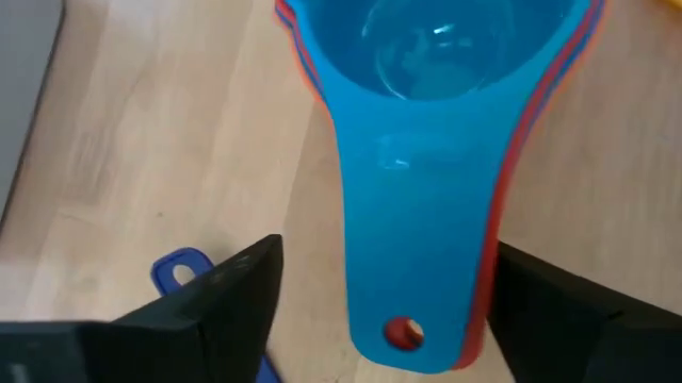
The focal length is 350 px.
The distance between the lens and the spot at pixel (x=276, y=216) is 153 mm.
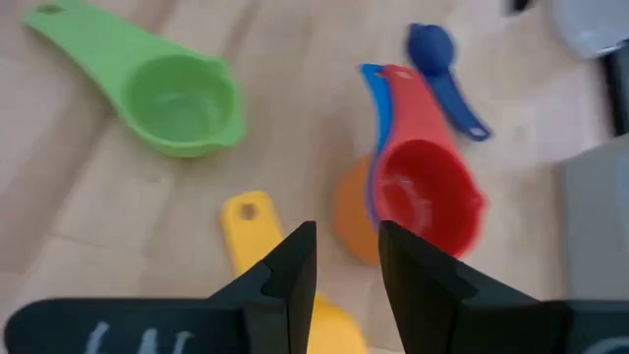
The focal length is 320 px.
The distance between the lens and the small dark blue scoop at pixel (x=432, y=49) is 292 mm.
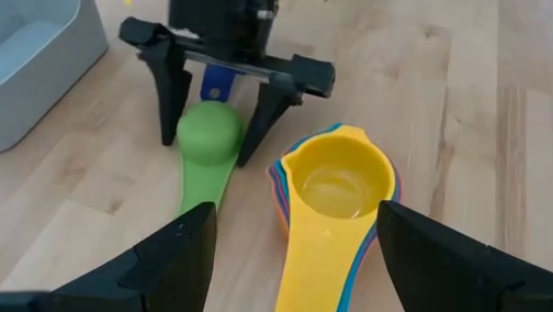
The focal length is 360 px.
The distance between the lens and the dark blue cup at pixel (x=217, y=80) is 353 mm.
